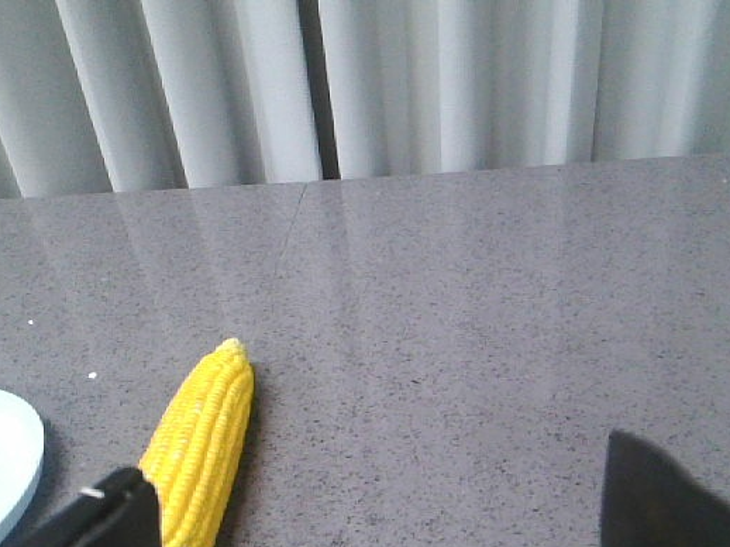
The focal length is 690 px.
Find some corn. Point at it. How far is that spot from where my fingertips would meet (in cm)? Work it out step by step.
Where the fingertips would meet: at (389, 512), depth ≈ 11.7 cm
Corn: at (189, 461), depth ≈ 35.2 cm
Ahead = object depth - fingertip depth = 35.2 - 11.7 = 23.5 cm
Right of the fingertips ≈ -9.5 cm
Down from the fingertips ≈ 3.9 cm
Distance = √(ahead² + right² + down²) = √(23.5² + (-9.5)² + 3.9²) = 25.6 cm
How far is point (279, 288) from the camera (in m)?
0.58
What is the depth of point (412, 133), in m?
0.76
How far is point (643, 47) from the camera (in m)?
0.69
